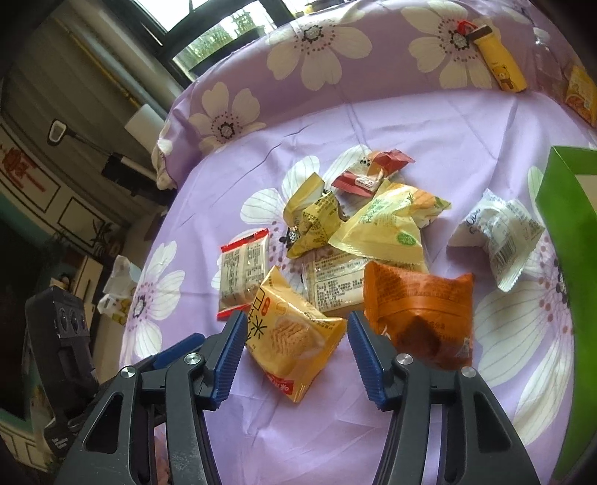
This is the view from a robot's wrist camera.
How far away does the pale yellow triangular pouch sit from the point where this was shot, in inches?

6.5

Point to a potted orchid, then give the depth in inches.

Potted orchid not found

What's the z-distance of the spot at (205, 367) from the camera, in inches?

2.8

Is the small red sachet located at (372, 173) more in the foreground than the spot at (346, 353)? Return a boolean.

False

